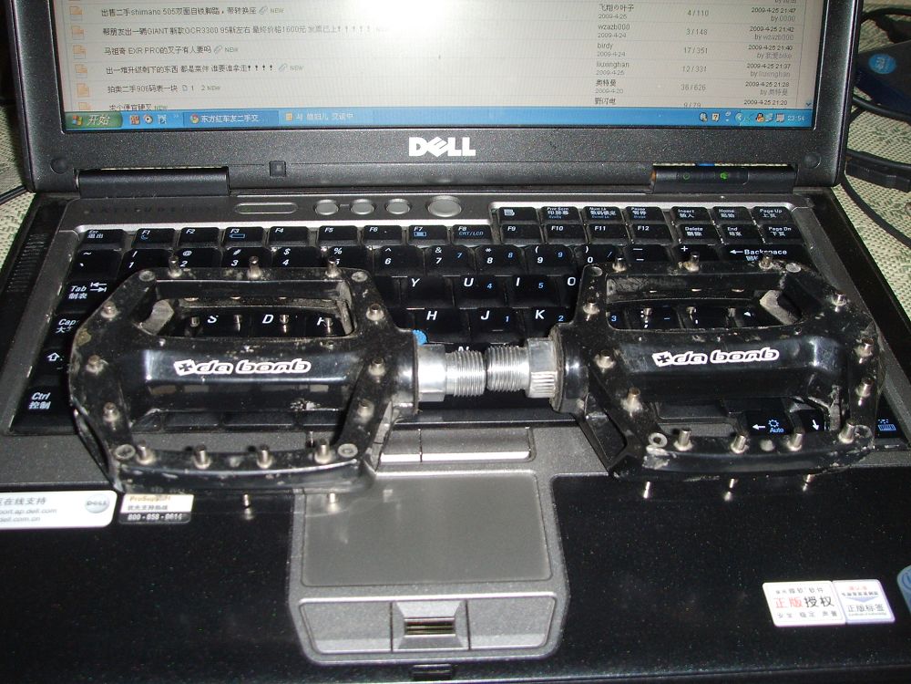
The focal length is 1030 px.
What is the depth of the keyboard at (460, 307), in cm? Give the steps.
Edges: (33, 364), (793, 212)
Real size ~ 27.6 cm
Size in the image = sqrt((793 - 33)**2 + (364 - 212)**2) = 775 px
Depth = focal length * real size / size in the image = 1030 * 27.6 / 775 = 36.7 cm
